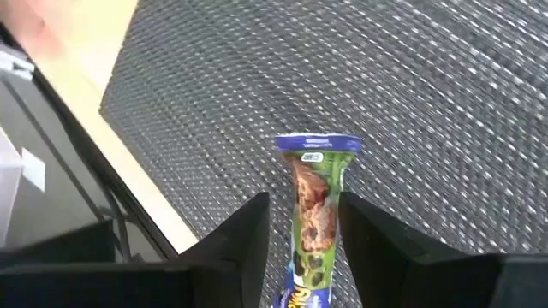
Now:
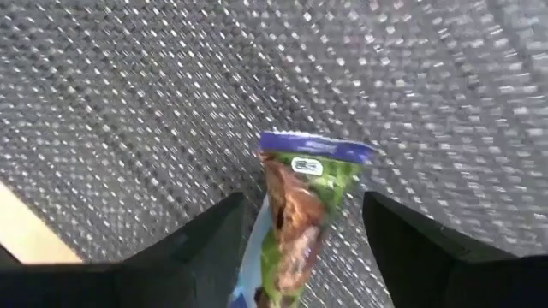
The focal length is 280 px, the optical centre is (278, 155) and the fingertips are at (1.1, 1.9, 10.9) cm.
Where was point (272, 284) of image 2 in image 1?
[300, 245]
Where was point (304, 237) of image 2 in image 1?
[315, 207]
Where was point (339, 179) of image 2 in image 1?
[335, 163]
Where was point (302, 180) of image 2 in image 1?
[309, 166]
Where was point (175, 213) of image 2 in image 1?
[239, 196]
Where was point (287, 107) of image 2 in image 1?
[298, 115]
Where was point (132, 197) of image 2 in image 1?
[214, 188]
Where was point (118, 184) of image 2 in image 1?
[207, 180]
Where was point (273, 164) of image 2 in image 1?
[290, 158]
